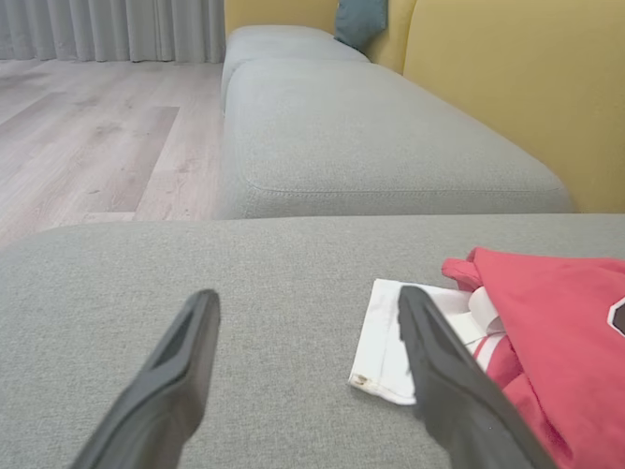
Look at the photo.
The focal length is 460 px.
Answer this for the image: the spot at pixel (306, 26) closer to the camera than the spot at pixel (561, 286)?
1) No 2) Yes
Answer: 1
Answer this for the image: the spot at pixel (399, 46) closer to the camera than the spot at pixel (446, 206)?
1) No 2) Yes
Answer: 1
Answer this for the image: the spot at pixel (53, 389) closer to the camera than the spot at pixel (213, 114)?
1) Yes 2) No
Answer: 1
What's the camera's distance to the spot at pixel (567, 279)?
1) 179 mm 2) 294 mm 3) 67 mm 4) 109 mm
Answer: 2
So how far is the spot at pixel (446, 206) from the spot at pixel (306, 26)?
1) 2345 mm 2) 1231 mm
Answer: 1
Estimate, in the real 3D scene, the distance from the spot at pixel (561, 286) to the spot at pixel (399, 46).
1) 427 mm 2) 662 mm 3) 1027 mm 4) 1592 mm
Answer: 4
